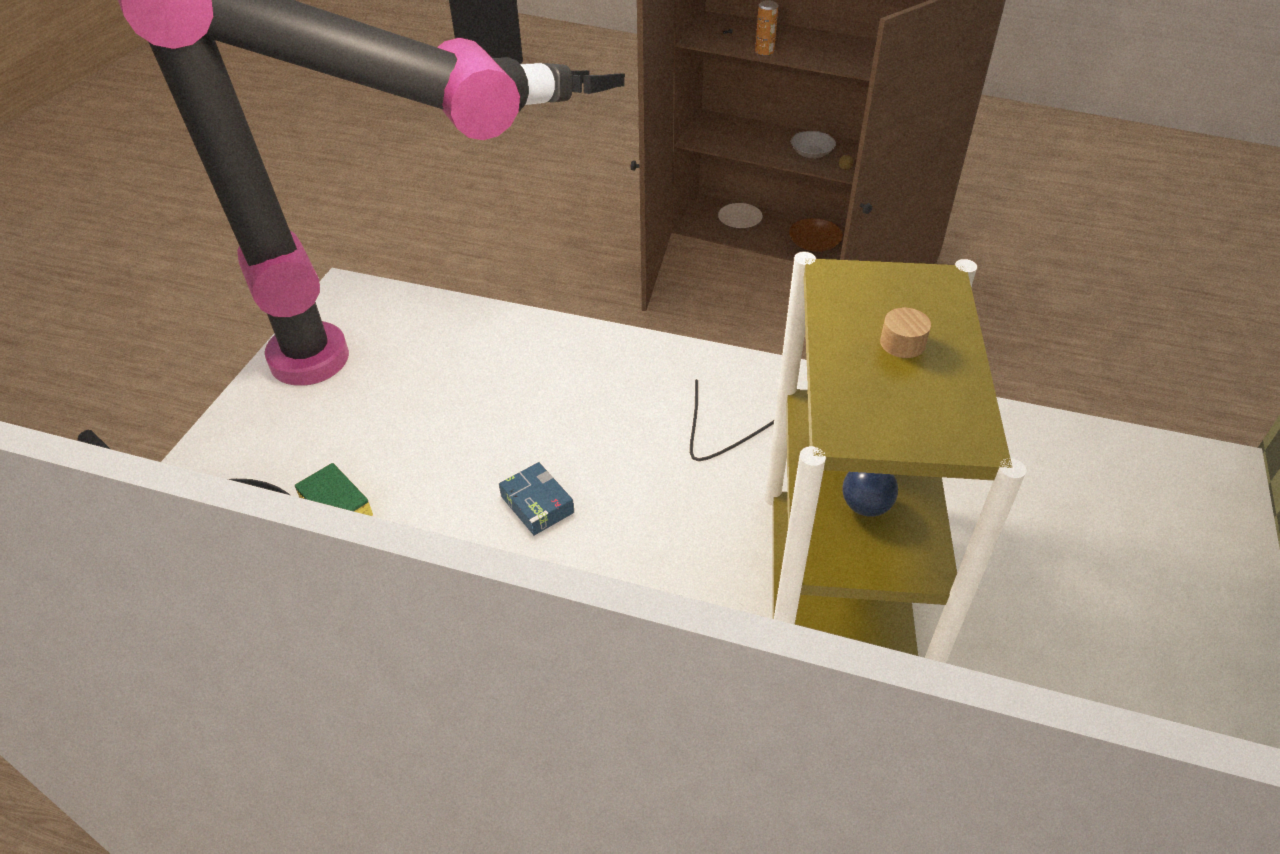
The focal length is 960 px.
Prompt: What depth does the camera see the box seen at x=536, y=498 at? Reply in plain English.
Response: Relative to the camera, the box seen at x=536, y=498 sits at a depth of 1.27 metres.

Prompt: What's farther from the viewpoint: the ball seen at x=870, y=492 or pixel x=595, y=292? Reply in plain English.
Response: Between the ball seen at x=870, y=492 and pixel x=595, y=292, the greater distance from the camera belongs to pixel x=595, y=292.

Prompt: Could you estimate how far pixel x=582, y=103 is from the camera? Reply in plain English.
Response: The camera is separated from pixel x=582, y=103 by 3.79 metres.

Prompt: How far from the ball seen at x=870, y=492 is pixel x=242, y=191? Reply in plain English.
Response: In the real scene, pixel x=242, y=191 and the ball seen at x=870, y=492 are separated by 0.88 metres, point to point.

Prompt: Range to the cylinder seen at x=905, y=332? Reply in plain English.
Response: In this image, the depth of the cylinder seen at x=905, y=332 is roughly 0.89 metres.

Prompt: Calculate the distance from pixel x=595, y=292 to the cylinder seen at x=905, y=332. Reply in plain English.
Response: In the real scene, pixel x=595, y=292 and the cylinder seen at x=905, y=332 are separated by 2.13 metres, point to point.

